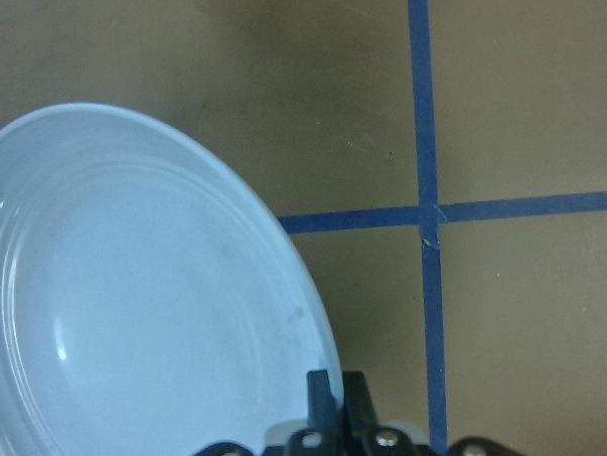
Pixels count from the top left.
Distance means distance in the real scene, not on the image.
* **range the spot at [193, 297] to the spot at [0, 333]:** 0.092 m
* **range to the spot at [324, 163]:** 0.252 m
* **viewer distance to the spot at [585, 431]:** 0.263 m
* **the spot at [0, 333] depth estimate:** 0.194 m
* **camera range to the spot at [484, 308]:** 0.257 m
